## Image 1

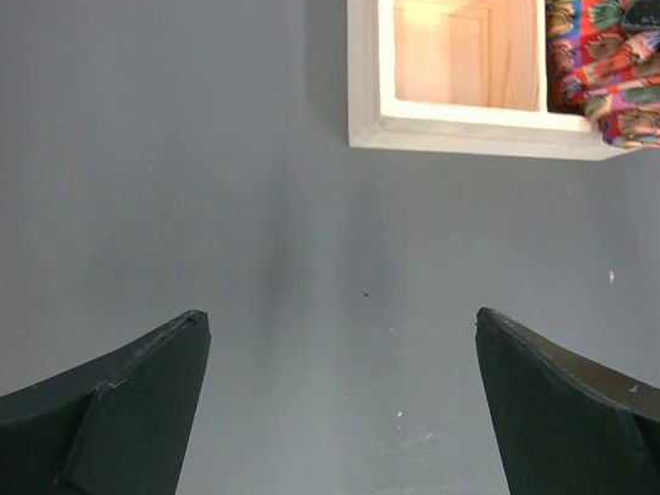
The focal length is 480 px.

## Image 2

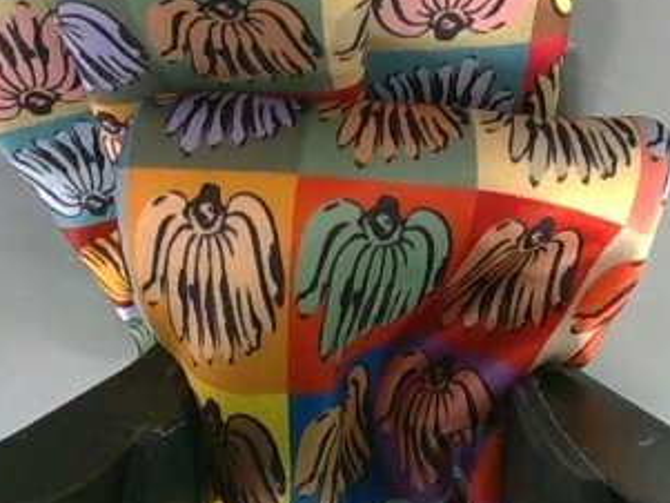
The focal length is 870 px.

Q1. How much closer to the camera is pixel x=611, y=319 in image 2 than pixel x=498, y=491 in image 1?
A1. 150 millimeters

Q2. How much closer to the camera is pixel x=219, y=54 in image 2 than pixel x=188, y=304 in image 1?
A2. 134 millimeters

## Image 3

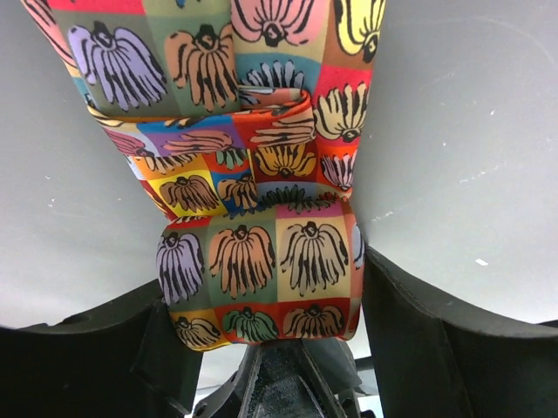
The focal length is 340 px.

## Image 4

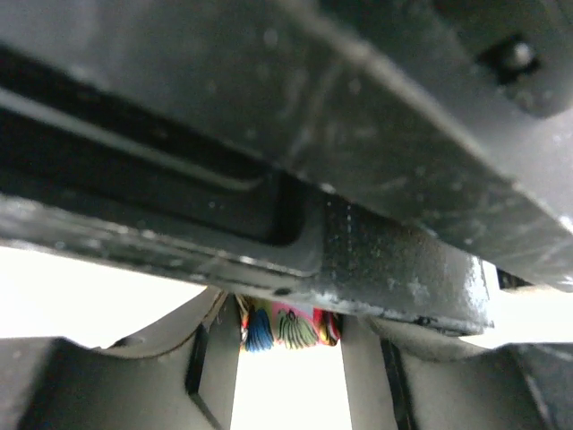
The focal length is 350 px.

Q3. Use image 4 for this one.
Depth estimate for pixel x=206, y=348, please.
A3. 73 millimeters

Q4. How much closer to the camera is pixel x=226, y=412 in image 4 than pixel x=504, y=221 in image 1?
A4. 177 millimeters

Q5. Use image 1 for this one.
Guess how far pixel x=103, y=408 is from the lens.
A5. 86 millimeters

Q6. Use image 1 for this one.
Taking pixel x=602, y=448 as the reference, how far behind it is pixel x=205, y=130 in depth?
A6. 161 millimeters

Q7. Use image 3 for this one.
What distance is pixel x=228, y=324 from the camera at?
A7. 96 millimeters

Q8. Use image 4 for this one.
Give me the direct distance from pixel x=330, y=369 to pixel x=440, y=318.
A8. 116 millimeters

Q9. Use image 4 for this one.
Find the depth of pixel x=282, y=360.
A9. 166 millimeters

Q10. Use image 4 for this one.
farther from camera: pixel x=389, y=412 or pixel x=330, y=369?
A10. Pixel x=330, y=369

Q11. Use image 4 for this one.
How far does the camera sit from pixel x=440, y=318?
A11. 64 millimeters

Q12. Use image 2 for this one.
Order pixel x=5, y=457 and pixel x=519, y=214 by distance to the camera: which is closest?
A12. Pixel x=5, y=457

